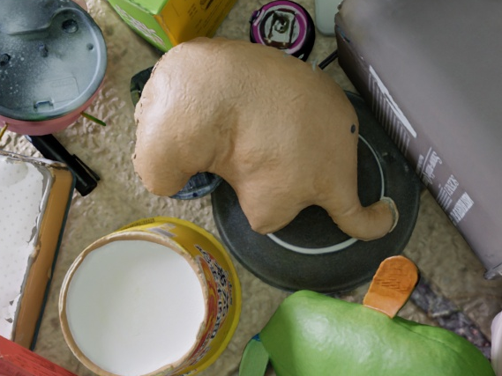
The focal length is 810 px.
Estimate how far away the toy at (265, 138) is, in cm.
63.1
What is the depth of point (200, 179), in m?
0.665
